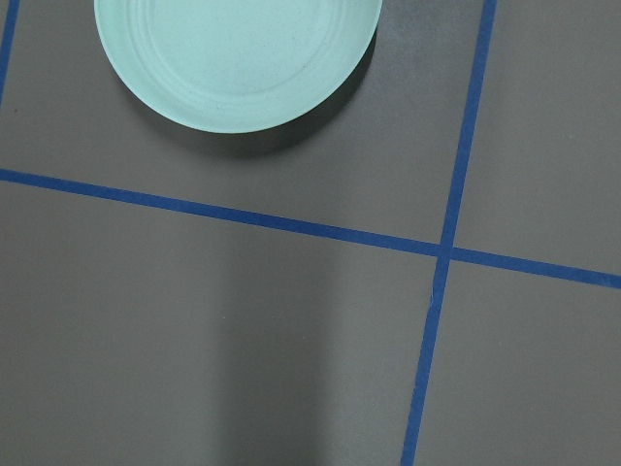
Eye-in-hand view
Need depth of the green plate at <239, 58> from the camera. 373 millimeters
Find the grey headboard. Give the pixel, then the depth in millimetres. I can't tell, because I don't see any grey headboard.
